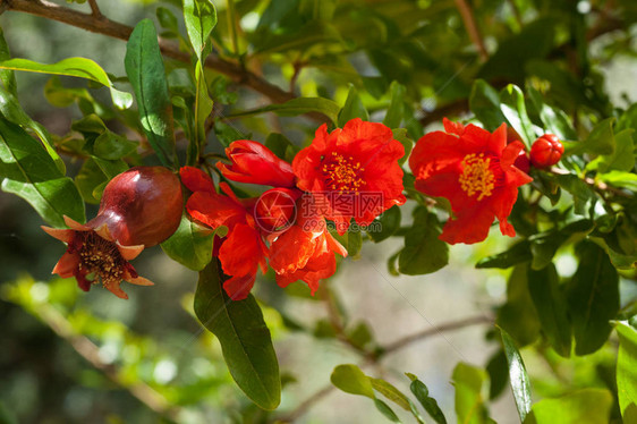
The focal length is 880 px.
### is the green leaf at pixel 239,338 closer than 15 cm to the camera
No.

### Which of the surface at 461,197 and the unripe pomegranate fruit at pixel 121,228 is at the greater distance from the camera? Tell me briefly.
The surface at 461,197 is the more distant one.

### Tell me how far into the scene the flower center with stamens at pixel 101,259 sits, measured from the camera. Tell me briefly.
29.8 cm from the camera.

### Looking at this photo, would you say the surface at 489,108 is nearer to the camera than the surface at 237,332?
No.

### Along the viewing direction, how far away is the surface at 234,344? Tell me briefly.
It's about 32.8 cm away.

